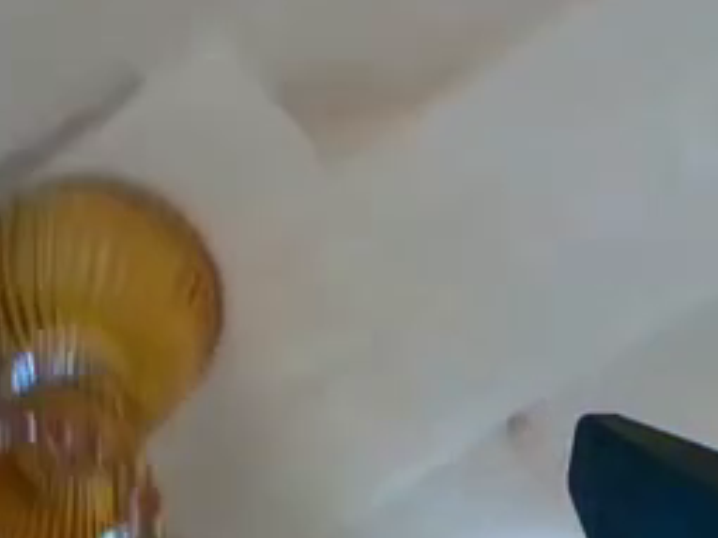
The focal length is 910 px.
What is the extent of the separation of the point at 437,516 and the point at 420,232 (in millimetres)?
100

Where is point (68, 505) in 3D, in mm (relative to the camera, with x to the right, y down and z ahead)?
(-52, 43, 158)

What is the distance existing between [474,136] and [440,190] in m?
0.02

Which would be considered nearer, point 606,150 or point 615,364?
point 606,150

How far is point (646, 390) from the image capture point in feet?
0.97

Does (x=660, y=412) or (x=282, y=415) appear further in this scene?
(x=660, y=412)

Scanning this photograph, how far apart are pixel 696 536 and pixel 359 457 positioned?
0.20 meters

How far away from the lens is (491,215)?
0.850 ft

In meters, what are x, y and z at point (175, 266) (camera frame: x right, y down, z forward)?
(-0.047, -0.001, 0.229)

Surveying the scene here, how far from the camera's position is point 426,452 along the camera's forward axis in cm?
28.9

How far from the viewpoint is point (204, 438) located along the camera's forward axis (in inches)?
10.61

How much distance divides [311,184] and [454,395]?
0.08 m

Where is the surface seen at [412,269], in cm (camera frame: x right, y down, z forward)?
(1.3, 0.0, 26.1)

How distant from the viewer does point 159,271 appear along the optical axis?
0.23 metres

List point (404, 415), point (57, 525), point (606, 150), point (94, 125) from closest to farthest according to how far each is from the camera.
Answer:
point (57, 525) → point (94, 125) → point (606, 150) → point (404, 415)

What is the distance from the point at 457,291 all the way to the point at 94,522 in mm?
138

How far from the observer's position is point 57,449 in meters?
0.16

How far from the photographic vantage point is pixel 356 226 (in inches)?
9.90

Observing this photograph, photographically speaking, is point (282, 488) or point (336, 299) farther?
point (282, 488)

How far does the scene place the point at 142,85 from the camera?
0.728 feet

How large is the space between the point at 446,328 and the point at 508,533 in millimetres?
76

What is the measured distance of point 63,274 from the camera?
0.700ft

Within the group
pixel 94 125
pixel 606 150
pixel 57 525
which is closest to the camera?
pixel 57 525
